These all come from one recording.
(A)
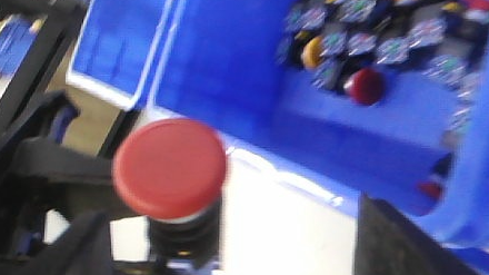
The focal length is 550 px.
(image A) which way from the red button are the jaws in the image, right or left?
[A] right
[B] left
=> [A] right
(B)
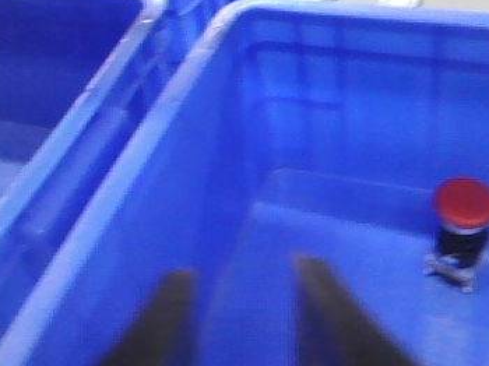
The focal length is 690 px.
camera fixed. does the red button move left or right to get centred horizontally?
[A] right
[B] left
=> [B] left
